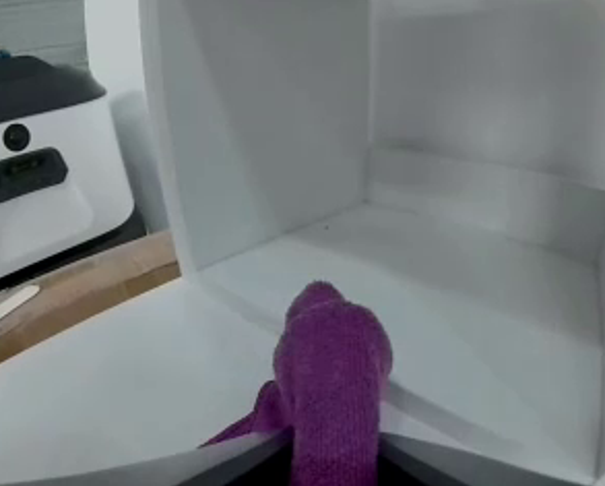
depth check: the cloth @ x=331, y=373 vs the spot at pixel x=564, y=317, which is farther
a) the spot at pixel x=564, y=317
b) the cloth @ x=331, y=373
a
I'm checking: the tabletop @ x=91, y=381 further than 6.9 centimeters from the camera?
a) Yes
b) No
a
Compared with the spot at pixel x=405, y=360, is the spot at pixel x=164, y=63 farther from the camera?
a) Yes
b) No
a
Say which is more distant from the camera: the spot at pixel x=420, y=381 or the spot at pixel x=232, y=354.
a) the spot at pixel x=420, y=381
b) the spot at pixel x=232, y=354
b
